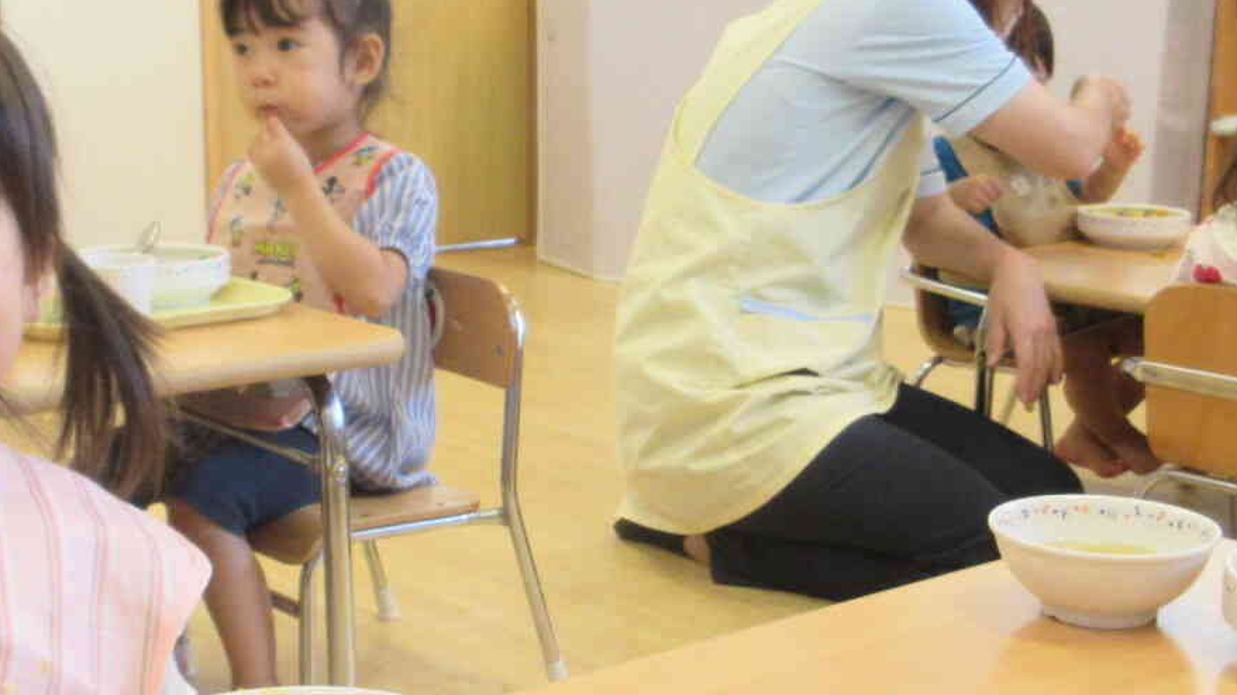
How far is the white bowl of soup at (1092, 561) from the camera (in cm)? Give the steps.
Endpoints: (990, 519), (1222, 543)
Actual span: about 14.3 cm
Span in the image = sqrt((1222 - 990)^2 + (543 - 519)^2) = 233 px
Focal length: about 1960 px
Depth = focal length * actual span / span in the image = 1960 * 14.3 / 233 = 120.3 cm
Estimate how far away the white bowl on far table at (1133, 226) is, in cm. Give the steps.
Endpoints: (1074, 219), (1191, 228)
Actual span: about 19.0 cm
Span in the image = sqrt((1191 - 1074)^2 + (228 - 219)^2) = 117 px
Depth = focal length * actual span / span in the image = 1960 * 19.0 / 117 = 318.3 cm
